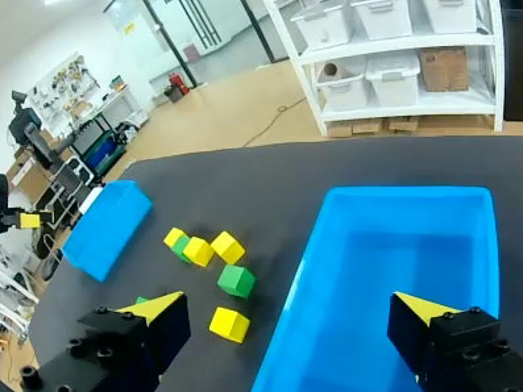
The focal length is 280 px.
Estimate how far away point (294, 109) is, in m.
2.138
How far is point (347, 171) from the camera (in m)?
0.416
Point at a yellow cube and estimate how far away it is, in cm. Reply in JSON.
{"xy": [229, 324], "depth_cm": 27.7}
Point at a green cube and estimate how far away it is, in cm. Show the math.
Location: (235, 280)
Edge pixels: (221, 273), (252, 288)
Size in pixels = sqrt((252 - 221)**2 + (288 - 273)**2) = 34 px
Actual size ~ 4.2 cm
Distance = focal length * actual size / size in pixels = 280 * 4.2 / 34 = 34.6 cm
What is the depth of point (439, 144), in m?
0.380
